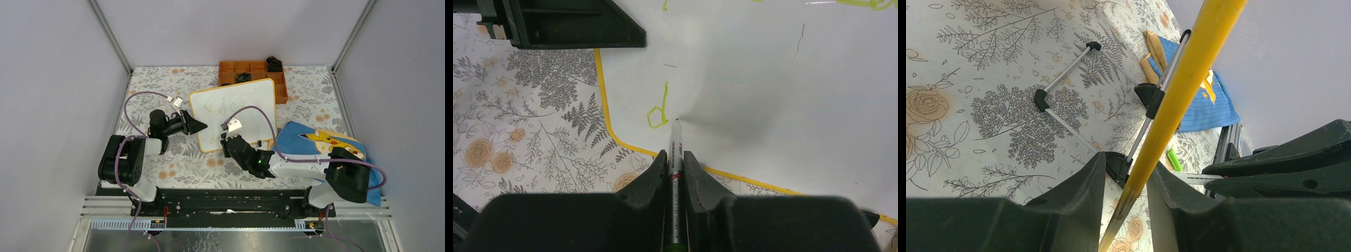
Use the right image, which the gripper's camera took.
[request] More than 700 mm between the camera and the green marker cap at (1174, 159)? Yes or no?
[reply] no
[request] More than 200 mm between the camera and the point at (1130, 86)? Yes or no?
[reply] yes
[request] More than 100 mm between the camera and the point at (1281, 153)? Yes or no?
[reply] yes
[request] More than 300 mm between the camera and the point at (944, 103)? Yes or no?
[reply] no
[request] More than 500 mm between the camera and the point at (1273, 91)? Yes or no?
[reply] yes
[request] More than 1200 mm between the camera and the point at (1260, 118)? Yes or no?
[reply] no
